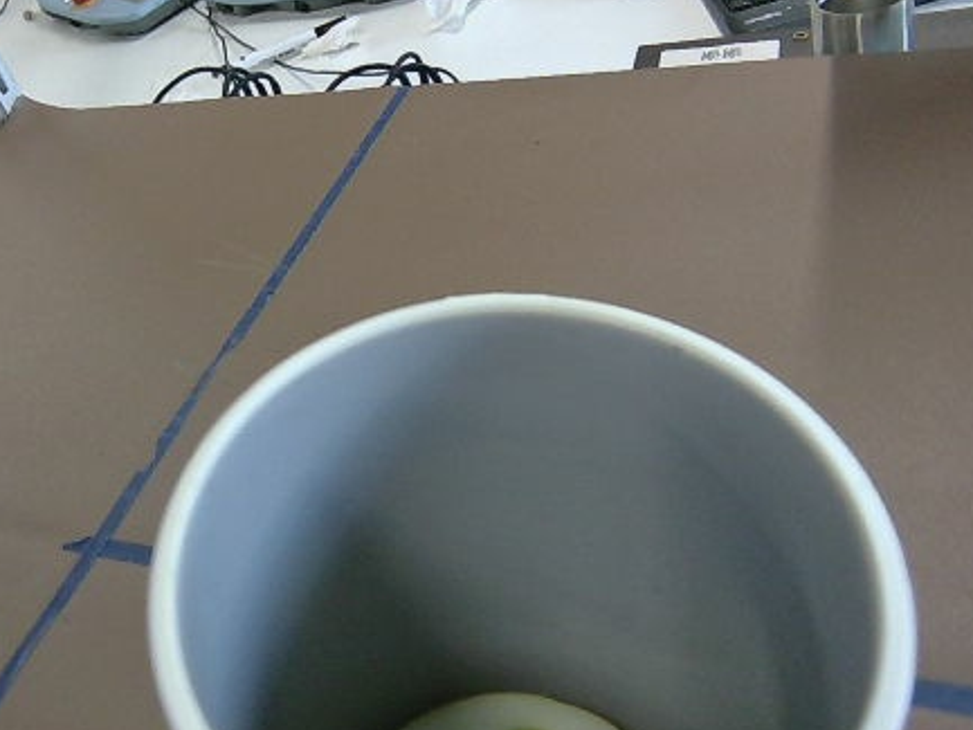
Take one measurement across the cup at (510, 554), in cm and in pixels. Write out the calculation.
Real size: about 8.1 cm
Endpoints: (156, 554), (902, 554)
Apparent size = 902 - 156 = 746 px
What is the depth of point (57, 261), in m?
0.725
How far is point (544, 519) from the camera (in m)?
0.149
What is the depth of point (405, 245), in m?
0.600
